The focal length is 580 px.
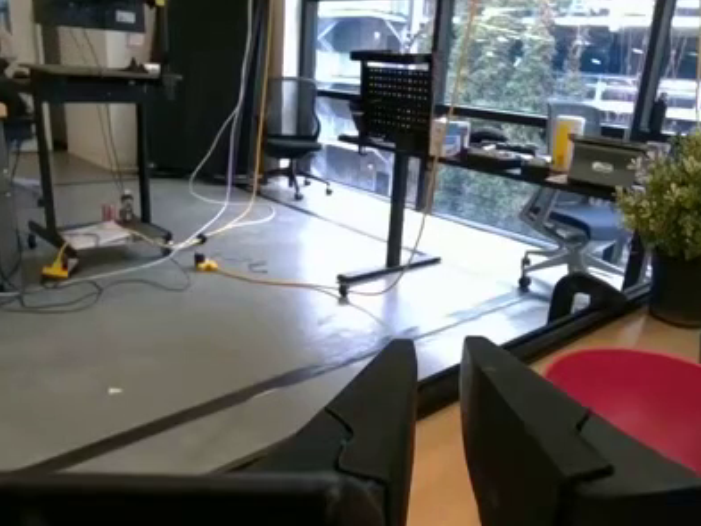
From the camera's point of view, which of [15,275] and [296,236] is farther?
[296,236]

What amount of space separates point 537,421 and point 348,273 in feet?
10.24

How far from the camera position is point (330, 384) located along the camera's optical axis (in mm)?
2167

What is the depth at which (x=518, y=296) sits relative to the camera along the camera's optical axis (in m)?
3.13

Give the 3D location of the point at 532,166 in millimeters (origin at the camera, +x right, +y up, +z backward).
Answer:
(710, 375, -2206)

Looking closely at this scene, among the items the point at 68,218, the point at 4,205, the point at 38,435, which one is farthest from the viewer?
the point at 68,218

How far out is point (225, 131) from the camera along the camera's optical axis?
465.0 centimetres

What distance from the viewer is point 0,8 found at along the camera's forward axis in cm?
387.3

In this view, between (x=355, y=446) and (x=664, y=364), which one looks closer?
(x=355, y=446)

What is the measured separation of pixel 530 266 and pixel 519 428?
353.6 centimetres

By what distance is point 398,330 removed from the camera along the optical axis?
8.671 feet

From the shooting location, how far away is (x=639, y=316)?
67.4cm

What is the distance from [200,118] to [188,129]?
0.413ft

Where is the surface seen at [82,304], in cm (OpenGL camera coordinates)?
(-121.6, -18.7, -270.5)

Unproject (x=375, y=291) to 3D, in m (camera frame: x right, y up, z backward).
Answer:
(0.138, -0.152, -3.085)

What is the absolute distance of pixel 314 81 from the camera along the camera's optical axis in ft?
16.10

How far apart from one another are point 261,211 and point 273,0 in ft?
5.55

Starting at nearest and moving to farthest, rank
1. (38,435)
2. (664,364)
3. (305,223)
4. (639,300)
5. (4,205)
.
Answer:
(664,364) < (639,300) < (38,435) < (4,205) < (305,223)

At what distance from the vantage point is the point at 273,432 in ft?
6.13

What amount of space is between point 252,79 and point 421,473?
4.60 metres

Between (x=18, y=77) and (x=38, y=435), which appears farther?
(x=18, y=77)

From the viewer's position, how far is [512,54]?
3728 mm

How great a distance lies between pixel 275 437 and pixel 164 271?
5.163 feet
